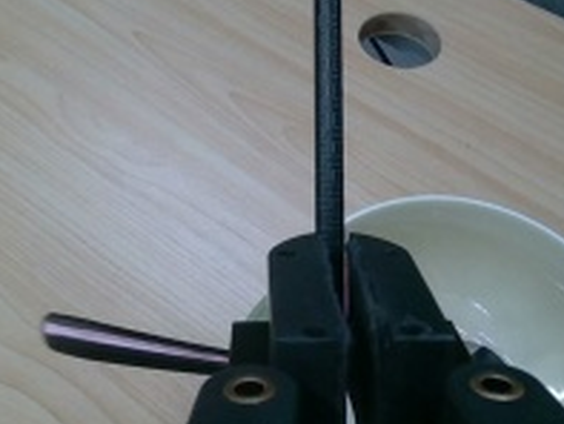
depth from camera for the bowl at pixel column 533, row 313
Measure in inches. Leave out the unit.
9.1
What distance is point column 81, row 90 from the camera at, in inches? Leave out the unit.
13.5
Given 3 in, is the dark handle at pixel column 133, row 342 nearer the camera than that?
nope
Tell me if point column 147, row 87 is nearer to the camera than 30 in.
yep
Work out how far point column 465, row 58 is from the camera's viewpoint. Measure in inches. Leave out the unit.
14.7
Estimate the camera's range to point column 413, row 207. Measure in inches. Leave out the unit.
8.8
